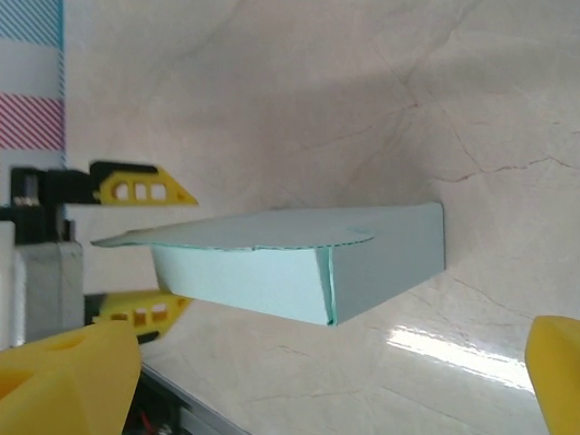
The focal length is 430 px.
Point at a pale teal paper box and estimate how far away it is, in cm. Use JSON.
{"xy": [315, 265], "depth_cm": 17.8}
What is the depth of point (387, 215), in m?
0.215
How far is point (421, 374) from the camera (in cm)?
26.6
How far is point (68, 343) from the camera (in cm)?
8.0
